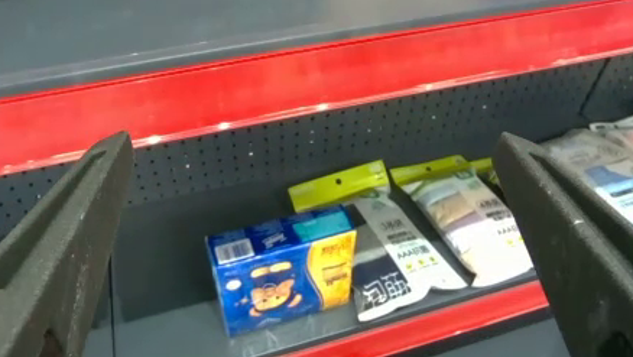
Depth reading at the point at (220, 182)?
about 762 millimeters
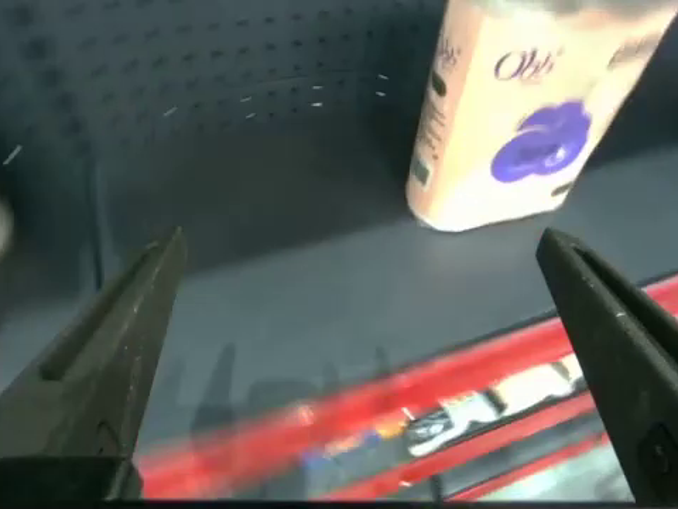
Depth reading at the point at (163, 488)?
about 294 millimeters
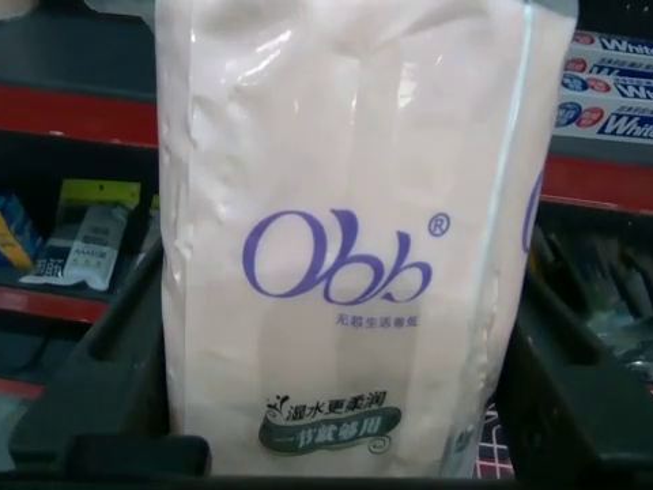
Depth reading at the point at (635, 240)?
about 948 millimeters
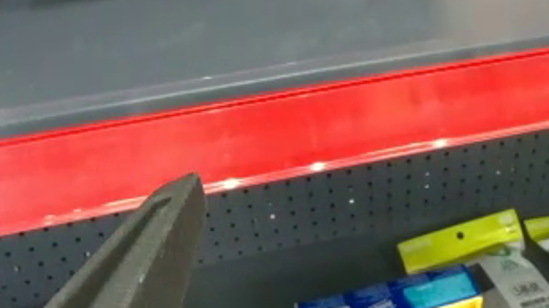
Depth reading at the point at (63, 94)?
about 289 millimeters
